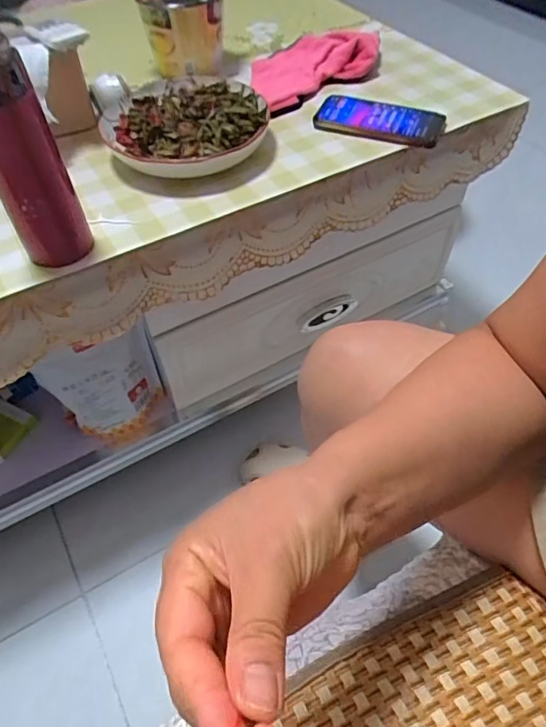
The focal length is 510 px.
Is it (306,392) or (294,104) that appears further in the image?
(294,104)

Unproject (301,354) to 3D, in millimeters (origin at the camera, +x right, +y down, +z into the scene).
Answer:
(51, -16, 914)

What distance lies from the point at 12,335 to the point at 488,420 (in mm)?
472

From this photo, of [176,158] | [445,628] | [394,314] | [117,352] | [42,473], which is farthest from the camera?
[394,314]

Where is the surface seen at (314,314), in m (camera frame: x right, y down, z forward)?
(0.069, -0.082, 0.840)

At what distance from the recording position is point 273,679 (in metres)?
0.18

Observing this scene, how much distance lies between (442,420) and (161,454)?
67.9cm

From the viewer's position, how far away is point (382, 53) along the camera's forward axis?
826mm

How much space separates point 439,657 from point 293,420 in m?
0.62

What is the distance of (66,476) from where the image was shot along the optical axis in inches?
31.94

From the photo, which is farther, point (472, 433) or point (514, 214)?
point (514, 214)

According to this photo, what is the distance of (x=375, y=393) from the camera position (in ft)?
1.42

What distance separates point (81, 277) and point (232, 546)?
413 millimetres

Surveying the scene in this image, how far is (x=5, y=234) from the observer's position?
55.9cm

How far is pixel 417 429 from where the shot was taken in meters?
0.28

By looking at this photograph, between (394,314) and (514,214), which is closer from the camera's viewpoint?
(394,314)

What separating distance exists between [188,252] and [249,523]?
436 millimetres

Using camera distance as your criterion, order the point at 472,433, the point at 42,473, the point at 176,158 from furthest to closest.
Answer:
the point at 42,473
the point at 176,158
the point at 472,433

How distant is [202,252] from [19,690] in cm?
69.9

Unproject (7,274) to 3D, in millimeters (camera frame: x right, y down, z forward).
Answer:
(-275, -92, 524)

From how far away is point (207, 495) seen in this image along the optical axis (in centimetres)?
96.8

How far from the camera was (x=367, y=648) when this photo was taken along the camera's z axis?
0.37m

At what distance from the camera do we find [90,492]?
873 millimetres
